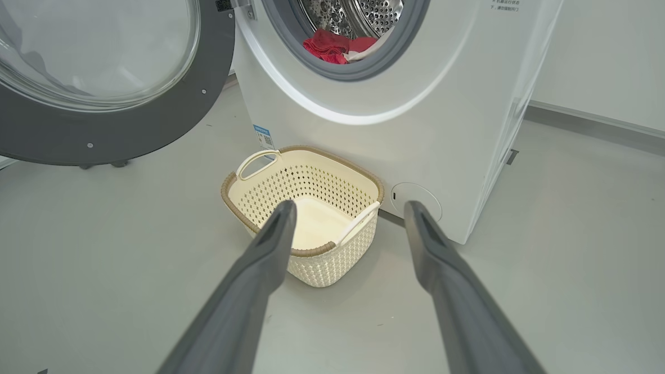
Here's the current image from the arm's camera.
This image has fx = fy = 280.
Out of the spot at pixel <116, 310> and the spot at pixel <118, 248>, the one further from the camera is the spot at pixel <118, 248>.
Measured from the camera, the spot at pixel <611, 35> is 0.648 m away.
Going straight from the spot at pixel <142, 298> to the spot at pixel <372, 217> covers 0.447 m.
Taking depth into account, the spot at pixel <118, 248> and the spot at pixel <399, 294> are 0.605 m apart.
